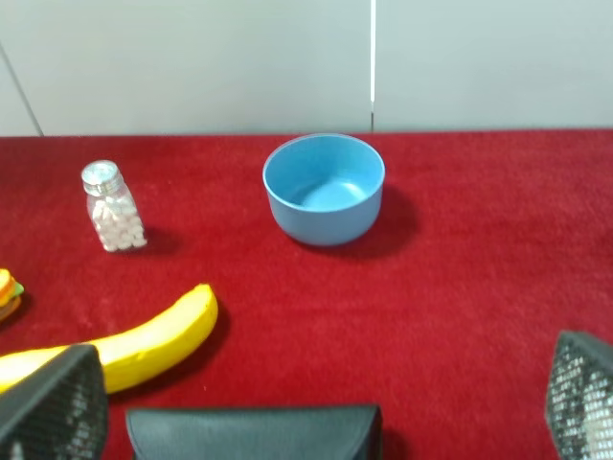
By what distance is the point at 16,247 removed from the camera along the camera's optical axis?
1.869 ft

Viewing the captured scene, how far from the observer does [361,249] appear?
536mm

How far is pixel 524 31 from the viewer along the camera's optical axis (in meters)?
0.60

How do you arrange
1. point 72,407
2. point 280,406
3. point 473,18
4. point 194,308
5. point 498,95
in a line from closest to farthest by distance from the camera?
point 72,407
point 280,406
point 194,308
point 473,18
point 498,95

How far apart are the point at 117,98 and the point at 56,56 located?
0.243 feet

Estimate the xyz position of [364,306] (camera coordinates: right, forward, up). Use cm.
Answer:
(5.0, 48.8, -6.1)

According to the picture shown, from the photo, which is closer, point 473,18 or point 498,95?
point 473,18

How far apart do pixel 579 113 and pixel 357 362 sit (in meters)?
0.42

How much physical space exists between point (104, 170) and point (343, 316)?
24.3cm

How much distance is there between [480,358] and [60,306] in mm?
357

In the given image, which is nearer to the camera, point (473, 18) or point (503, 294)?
point (503, 294)

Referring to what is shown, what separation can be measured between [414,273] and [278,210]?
134mm

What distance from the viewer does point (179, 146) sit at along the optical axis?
67.5 cm

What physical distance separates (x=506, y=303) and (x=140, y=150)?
17.09 inches

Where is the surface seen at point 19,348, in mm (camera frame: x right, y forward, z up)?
(-236, 482, -95)

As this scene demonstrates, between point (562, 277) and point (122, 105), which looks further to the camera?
point (122, 105)

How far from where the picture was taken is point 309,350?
461mm

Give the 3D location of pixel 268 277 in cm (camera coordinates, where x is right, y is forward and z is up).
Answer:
(-3.3, 51.9, -3.9)

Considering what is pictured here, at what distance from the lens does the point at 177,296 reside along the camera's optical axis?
51.0 cm

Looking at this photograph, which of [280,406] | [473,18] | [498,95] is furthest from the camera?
[498,95]

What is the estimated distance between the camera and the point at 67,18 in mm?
607

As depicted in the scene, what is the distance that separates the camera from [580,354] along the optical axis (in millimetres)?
103

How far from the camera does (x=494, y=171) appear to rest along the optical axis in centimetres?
60.5
